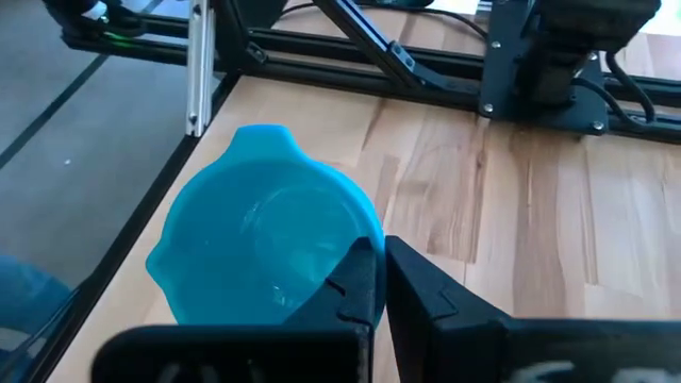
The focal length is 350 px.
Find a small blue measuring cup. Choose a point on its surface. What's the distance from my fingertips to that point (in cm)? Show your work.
Where the fingertips would meet: pixel (379, 251), depth: about 10.9 cm
Small blue measuring cup: pixel (270, 214), depth: about 12.7 cm
Ahead = object depth - fingertip depth = 12.7 - 10.9 = 1.8 cm
Right of the fingertips: about -3.8 cm
Down from the fingertips: about -1.1 cm
Straight-line distance = sqrt(ahead^2 + right^2 + down^2) = sqrt(1.8^2 + (-3.8)^2 + (-1.1)^2) = 4.3 cm
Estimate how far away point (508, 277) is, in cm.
29.7
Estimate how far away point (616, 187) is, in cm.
33.4
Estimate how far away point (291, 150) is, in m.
0.106
